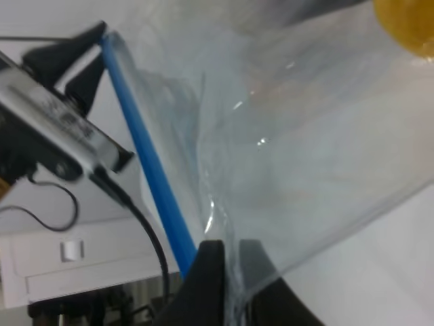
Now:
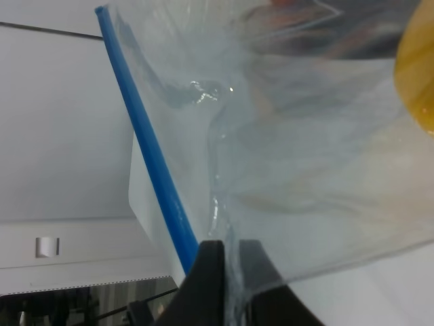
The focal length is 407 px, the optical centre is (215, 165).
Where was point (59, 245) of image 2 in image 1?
[83, 248]
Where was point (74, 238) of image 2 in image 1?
[97, 240]
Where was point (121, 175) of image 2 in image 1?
[135, 173]
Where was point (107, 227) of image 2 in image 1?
[128, 226]
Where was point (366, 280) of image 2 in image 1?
[378, 260]
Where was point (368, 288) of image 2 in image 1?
[381, 269]
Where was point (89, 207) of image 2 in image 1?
[107, 208]
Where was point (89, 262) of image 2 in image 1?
[115, 261]
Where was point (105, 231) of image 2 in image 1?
[126, 230]
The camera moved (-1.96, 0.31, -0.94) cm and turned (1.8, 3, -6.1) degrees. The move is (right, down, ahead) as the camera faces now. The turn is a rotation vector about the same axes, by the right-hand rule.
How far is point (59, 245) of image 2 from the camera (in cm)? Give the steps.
Match in image 1: (83, 248)
Lens distortion: small
Without the rotation = (83, 248) rotated by (-1.8, -3, 6.1) degrees = (49, 247)
Parallax in x = 49 - 59 = -10 px
Pixels from centre = 49 - 215 = -166 px
Depth = (focal length * move right - pixels from centre * move ahead) / parallax = (407 * (-1.96) - (-166) * (-0.94)) / (-10) = (-797.72 - 156.04) / (-10) = -953.76 / (-10) = 95.4 cm
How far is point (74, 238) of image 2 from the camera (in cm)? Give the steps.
Match in image 1: (97, 240)
Lens distortion: small
Without the rotation = (97, 240) rotated by (-1.8, -3, 6.1) degrees = (65, 240)
Parallax in x = 65 - 74 = -9 px, too small to triangulate
Depth ≈ 97.9 cm
